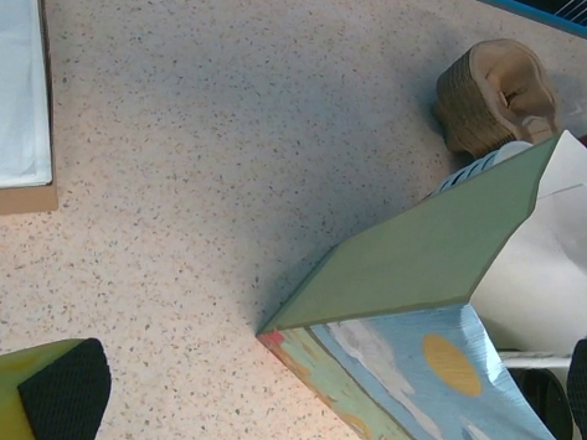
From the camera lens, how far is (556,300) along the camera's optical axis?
0.312 m

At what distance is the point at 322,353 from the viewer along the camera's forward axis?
0.320 m

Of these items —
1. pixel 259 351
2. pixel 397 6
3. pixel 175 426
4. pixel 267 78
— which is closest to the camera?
pixel 175 426

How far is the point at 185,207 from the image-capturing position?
421 mm

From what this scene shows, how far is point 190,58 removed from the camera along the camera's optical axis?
0.459 metres

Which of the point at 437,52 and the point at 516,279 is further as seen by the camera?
the point at 437,52

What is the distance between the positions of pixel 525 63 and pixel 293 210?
0.298m

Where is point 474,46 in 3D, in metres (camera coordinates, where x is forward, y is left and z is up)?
(0.461, -0.182, 0.174)

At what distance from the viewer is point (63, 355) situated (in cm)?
8.5

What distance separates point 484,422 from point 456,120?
0.355 meters

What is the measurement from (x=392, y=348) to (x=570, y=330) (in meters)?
0.169

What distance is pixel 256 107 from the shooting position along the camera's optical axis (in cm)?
47.1

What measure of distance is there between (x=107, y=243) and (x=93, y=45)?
0.179 metres

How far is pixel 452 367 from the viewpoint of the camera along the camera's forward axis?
195mm

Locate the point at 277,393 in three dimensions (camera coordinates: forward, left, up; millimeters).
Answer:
(408, 13, -142)

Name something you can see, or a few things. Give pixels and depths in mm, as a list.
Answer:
- bag [431,252]: 238 mm

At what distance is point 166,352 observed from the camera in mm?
387

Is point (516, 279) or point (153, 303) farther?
point (153, 303)
